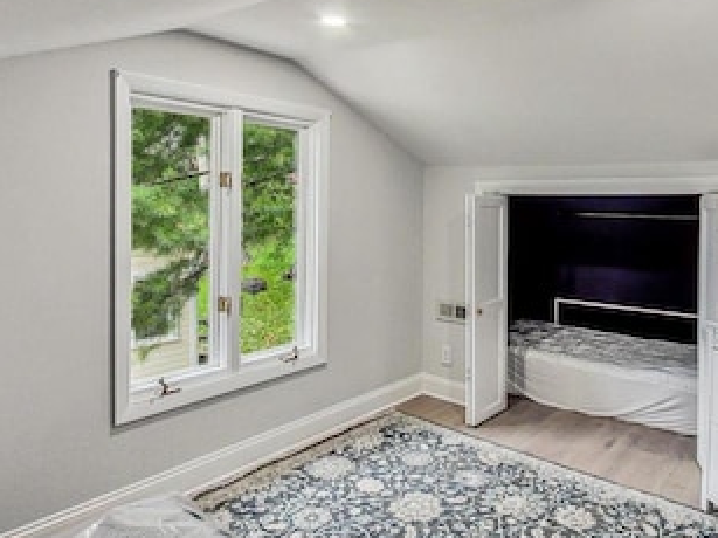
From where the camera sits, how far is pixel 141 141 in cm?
292

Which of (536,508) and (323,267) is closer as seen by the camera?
(536,508)

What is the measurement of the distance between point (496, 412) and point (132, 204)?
103 inches

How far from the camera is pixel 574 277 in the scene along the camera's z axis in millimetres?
4356

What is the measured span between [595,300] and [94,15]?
369 cm

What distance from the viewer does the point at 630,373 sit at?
143 inches

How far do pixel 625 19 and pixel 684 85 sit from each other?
0.55m

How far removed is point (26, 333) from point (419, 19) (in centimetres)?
209

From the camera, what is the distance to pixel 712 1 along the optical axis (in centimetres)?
207

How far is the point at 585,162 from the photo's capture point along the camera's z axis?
358cm

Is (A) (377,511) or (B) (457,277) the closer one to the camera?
(A) (377,511)

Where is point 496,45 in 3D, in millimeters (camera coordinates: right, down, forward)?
(671, -1073, 2738)

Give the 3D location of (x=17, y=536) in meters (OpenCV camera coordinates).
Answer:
(-1.34, 1.06, 2.56)

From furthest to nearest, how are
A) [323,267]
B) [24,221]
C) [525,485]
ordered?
[323,267] > [525,485] > [24,221]

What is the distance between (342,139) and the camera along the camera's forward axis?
147 inches

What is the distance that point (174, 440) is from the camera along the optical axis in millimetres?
3045

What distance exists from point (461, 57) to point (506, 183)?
4.04 feet

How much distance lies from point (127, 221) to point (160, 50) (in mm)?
810

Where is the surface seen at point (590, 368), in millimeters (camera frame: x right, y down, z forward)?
(1536, 639, 3815)

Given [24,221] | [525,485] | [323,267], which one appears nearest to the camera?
[24,221]

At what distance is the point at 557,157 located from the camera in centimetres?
362

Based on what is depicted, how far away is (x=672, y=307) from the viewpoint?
3849 millimetres

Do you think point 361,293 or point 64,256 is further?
point 361,293
